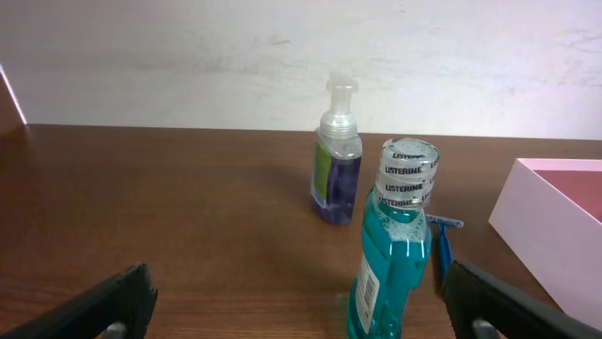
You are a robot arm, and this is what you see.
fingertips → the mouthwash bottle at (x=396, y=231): 4 in
